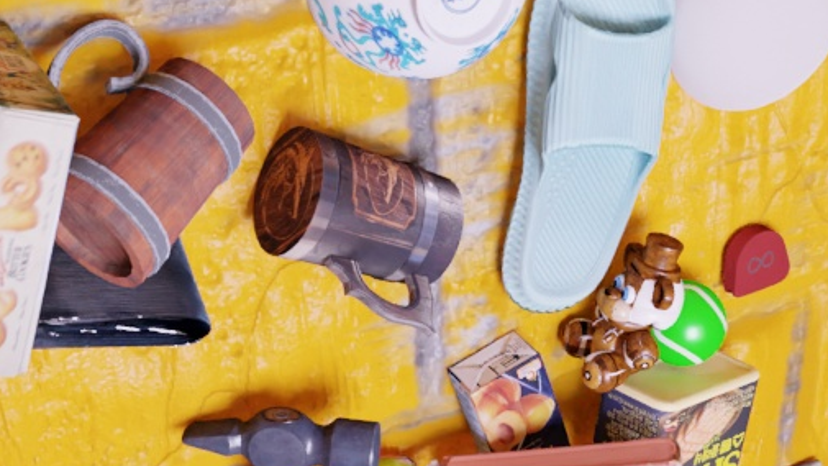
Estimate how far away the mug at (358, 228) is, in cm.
93.4
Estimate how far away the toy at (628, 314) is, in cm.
108.5
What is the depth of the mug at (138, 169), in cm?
83.5
